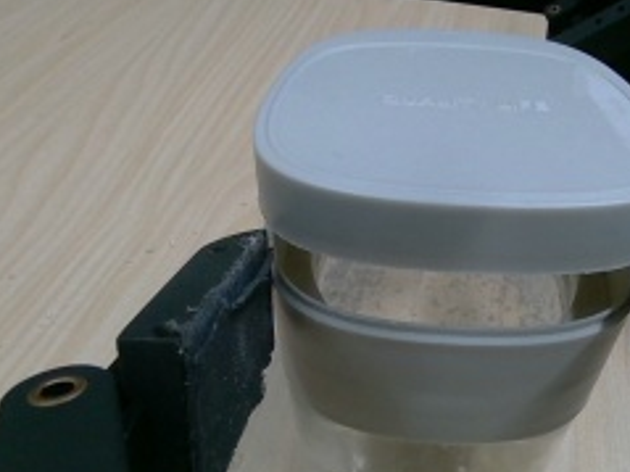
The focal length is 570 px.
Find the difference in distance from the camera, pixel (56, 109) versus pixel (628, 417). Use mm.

about 153 mm

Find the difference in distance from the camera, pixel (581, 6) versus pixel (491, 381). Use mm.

about 171 mm

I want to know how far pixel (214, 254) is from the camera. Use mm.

about 91 mm

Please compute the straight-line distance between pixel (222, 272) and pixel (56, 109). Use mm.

about 289 mm

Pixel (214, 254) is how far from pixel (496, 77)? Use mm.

about 56 mm

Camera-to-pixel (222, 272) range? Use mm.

about 84 mm

